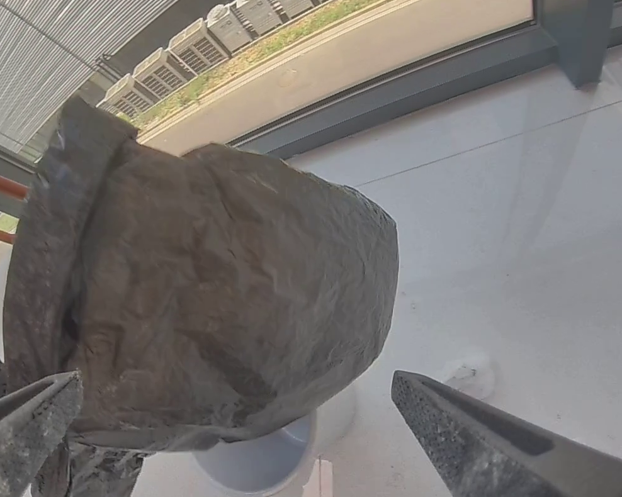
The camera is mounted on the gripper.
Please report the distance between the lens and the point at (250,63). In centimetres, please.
Approximately 65.6 cm.
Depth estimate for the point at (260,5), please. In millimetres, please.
Approximately 531 mm.
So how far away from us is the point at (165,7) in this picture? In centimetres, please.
Approximately 48.8 cm.
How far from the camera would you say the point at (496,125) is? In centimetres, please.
Approximately 61.7 cm.
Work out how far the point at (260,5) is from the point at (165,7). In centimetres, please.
Approximately 18.6 cm.
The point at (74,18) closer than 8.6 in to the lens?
No.
